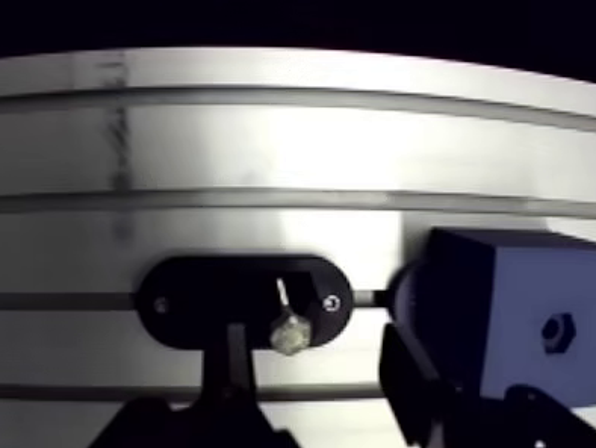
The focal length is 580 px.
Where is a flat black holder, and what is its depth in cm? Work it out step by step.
Position in the image: (182, 298)
Endpoints: (133, 302), (354, 302)
Apparent size = 354 - 133 = 221 px
Real size ≈ 10.6 cm
Depth = focal length · real size / apparent size = 580 · 10.6 / 221 = 27.8 cm
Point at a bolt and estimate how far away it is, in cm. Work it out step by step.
Position in the image: (286, 324)
Endpoints: (282, 353), (303, 318)
Apparent size = √((303 - 282)² + (353 - 318)²) = 41 px
Real size ≈ 1.7 cm
Depth = focal length · real size / apparent size = 580 · 1.7 / 41 = 24.0 cm
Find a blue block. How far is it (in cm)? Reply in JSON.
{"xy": [515, 303], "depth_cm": 21.5}
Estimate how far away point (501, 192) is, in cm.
27.6
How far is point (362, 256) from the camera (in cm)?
28.2
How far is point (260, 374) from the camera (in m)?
0.296
